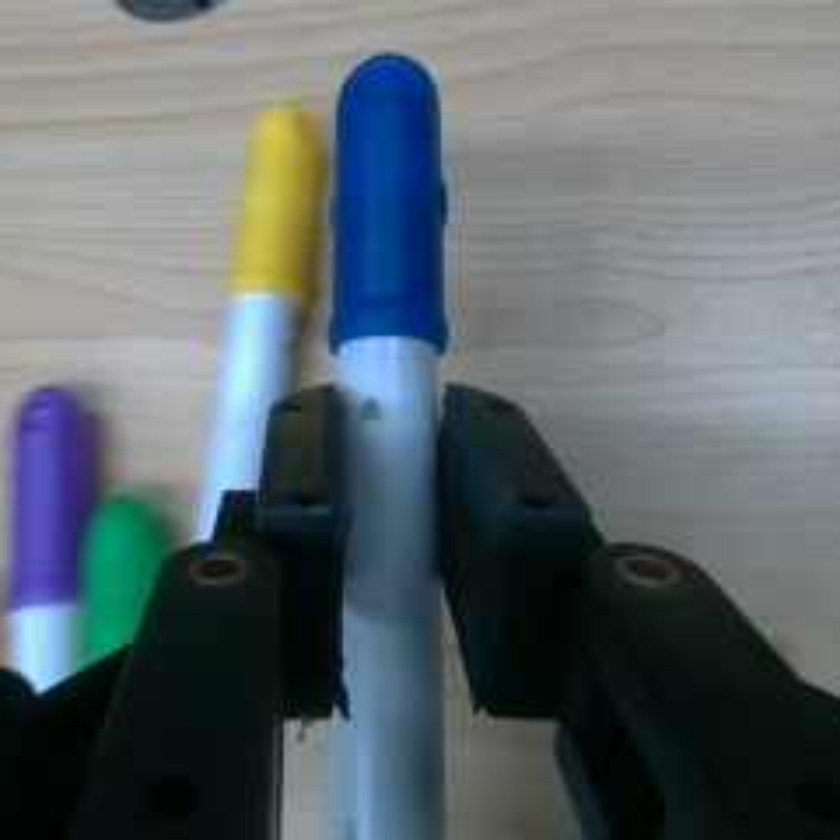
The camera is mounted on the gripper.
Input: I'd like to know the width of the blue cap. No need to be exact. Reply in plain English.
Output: The blue cap has a width of 17 mm.
